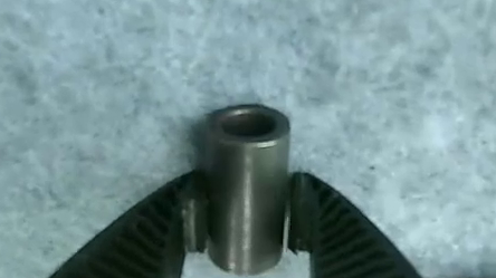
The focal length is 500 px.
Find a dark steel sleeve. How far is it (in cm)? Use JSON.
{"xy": [244, 185], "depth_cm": 10.1}
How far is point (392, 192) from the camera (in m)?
0.118
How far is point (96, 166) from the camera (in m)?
0.116
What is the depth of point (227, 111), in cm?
10.7
